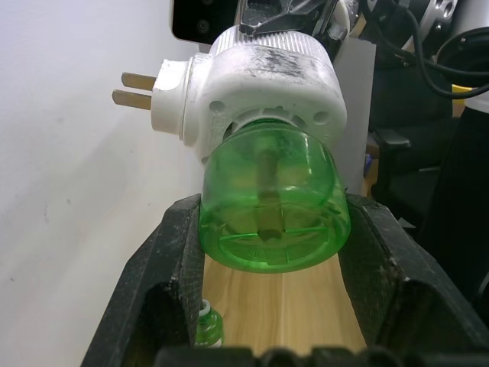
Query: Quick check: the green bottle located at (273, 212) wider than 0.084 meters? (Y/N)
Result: N
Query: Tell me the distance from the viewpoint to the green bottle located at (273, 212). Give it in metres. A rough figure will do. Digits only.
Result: 0.08
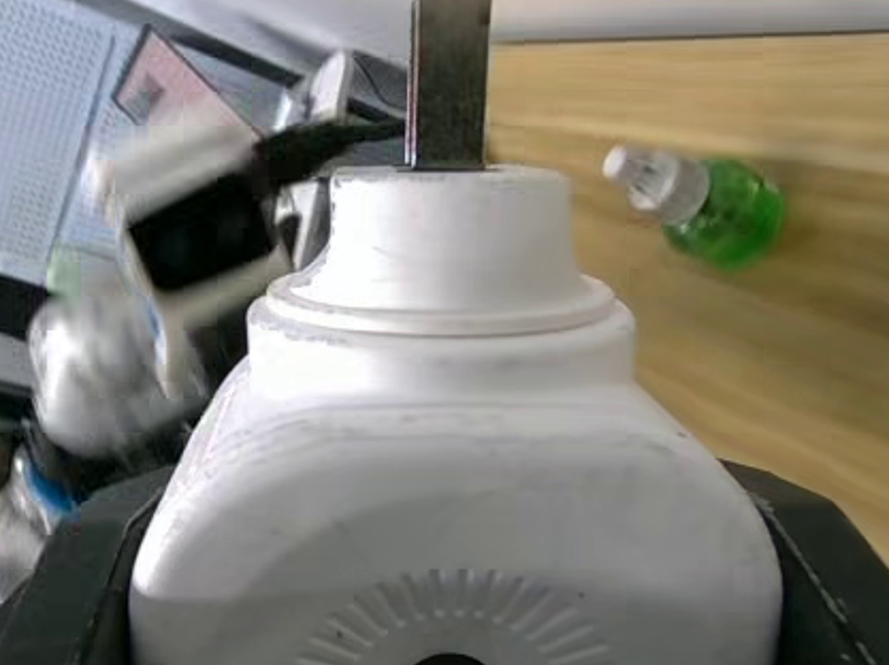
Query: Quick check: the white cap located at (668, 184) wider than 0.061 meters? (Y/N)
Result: N
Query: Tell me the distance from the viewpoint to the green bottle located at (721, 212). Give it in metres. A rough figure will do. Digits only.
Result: 0.35
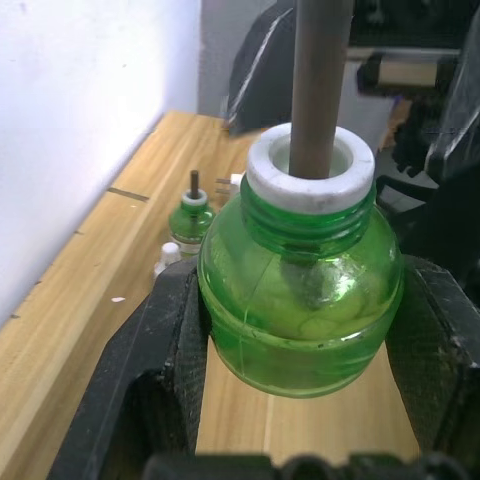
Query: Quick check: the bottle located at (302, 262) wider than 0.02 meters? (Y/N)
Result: Y
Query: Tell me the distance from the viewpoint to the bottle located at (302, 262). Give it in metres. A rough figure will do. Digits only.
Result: 0.07
